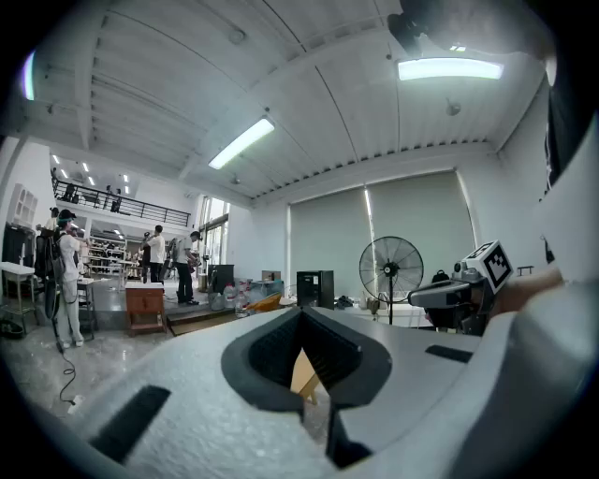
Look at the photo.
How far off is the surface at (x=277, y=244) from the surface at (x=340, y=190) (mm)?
roughly 1803 mm
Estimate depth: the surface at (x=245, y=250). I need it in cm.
The surface at (x=245, y=250) sits about 377.3 cm away.
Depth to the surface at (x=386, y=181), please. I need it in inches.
The surface at (x=386, y=181) sits about 88.2 in away.
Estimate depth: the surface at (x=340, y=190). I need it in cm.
I'd estimate 269.5 cm.
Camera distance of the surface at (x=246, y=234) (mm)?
Roughly 3845 mm from the viewpoint.
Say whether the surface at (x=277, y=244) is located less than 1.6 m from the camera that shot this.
No.
